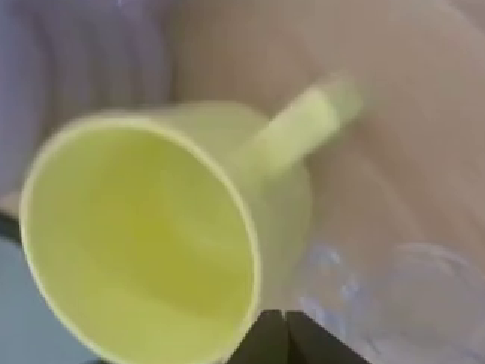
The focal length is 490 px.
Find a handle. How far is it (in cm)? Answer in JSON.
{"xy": [326, 106], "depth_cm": 13.1}
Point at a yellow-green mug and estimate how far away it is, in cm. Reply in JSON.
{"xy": [166, 208], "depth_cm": 21.4}
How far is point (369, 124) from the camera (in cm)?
20.3
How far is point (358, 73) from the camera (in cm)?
19.7
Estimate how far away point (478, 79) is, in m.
0.18
